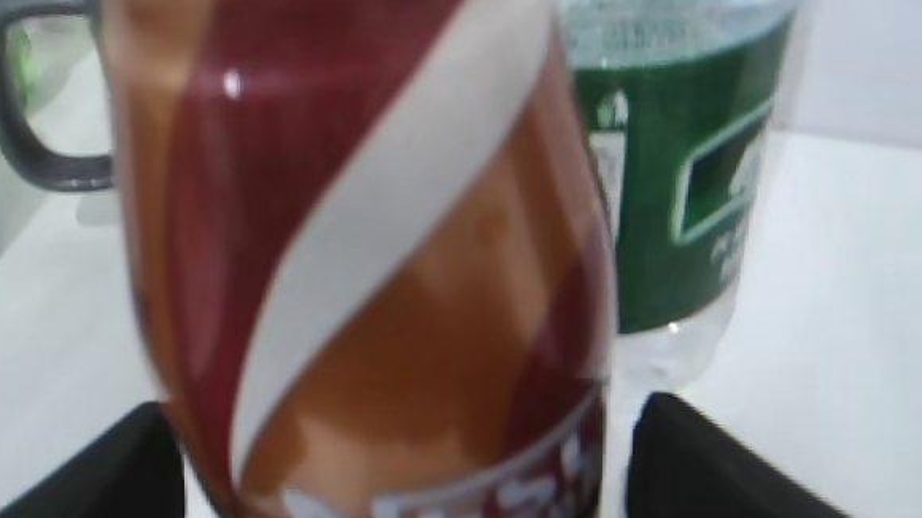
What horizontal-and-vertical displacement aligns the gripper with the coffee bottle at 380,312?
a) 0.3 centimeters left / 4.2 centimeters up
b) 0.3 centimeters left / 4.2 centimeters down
a)
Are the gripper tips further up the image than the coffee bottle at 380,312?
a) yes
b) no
b)
